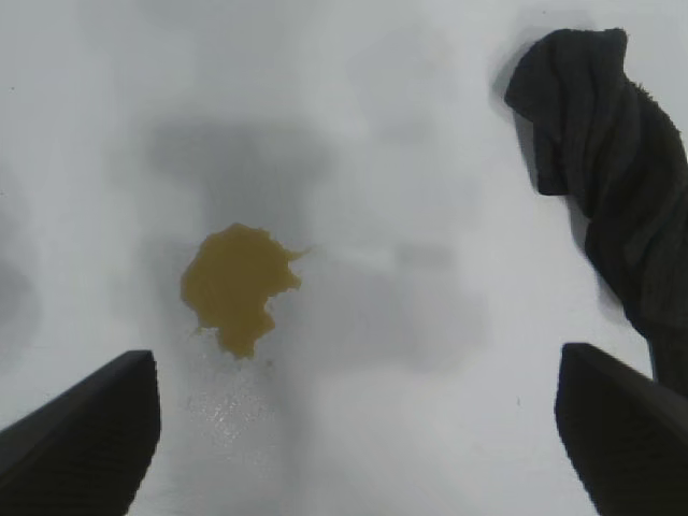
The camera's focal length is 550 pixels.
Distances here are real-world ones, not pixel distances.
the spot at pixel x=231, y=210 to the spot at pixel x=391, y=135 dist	3.5 inches.
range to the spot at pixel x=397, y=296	9.9 inches.
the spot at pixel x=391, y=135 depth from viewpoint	10.1 inches.
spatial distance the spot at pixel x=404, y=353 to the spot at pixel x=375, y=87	4.9 inches.
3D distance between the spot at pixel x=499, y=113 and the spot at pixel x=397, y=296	3.6 inches.
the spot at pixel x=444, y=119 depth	9.8 inches.
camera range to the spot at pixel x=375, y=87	10.3 inches.
